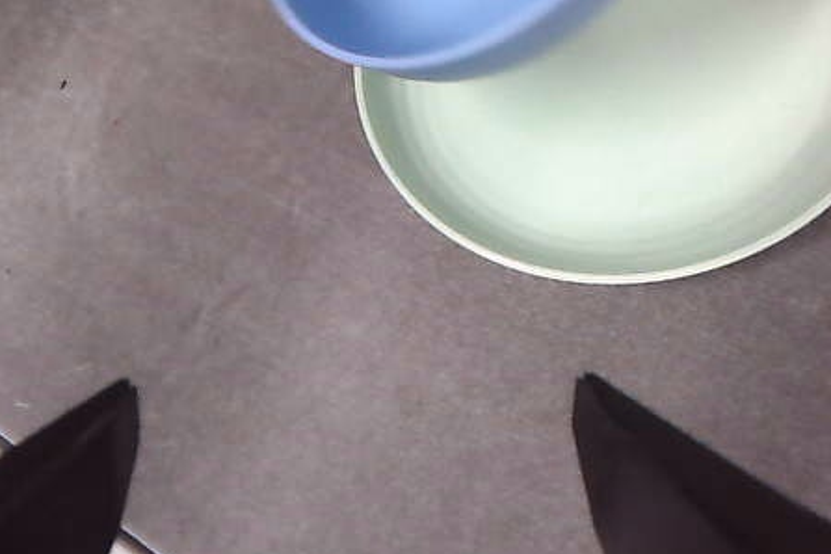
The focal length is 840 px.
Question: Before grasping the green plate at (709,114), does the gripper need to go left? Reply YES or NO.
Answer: NO

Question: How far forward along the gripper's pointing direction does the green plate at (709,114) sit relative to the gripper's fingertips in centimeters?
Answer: About 20.1 cm

